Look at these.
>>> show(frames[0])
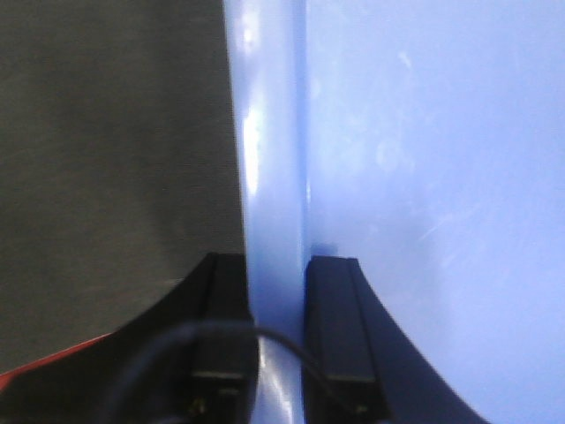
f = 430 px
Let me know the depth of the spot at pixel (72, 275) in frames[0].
12.0 in

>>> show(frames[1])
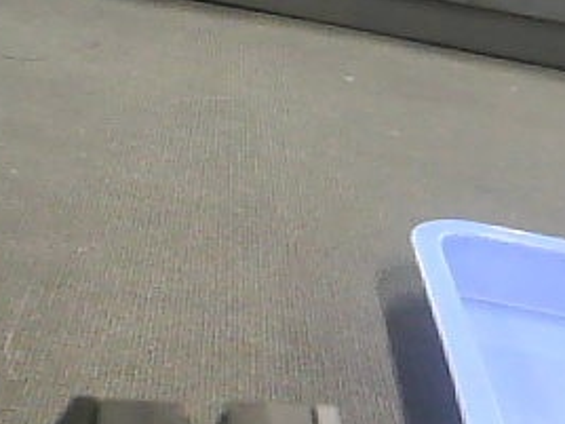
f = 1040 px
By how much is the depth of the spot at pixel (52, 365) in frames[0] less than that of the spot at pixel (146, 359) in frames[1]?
12.9 in

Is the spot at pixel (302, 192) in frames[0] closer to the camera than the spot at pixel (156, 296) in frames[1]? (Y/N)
Y

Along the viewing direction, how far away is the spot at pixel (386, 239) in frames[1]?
21.7 in

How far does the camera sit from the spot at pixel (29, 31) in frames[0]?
11.7 in

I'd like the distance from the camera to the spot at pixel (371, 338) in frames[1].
17.6 in

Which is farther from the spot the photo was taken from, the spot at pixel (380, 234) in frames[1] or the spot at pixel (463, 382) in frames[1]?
the spot at pixel (380, 234) in frames[1]

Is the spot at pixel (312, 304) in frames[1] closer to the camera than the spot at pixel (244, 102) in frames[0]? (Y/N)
N

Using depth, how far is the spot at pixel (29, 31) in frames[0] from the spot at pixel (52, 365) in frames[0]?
11.7 in

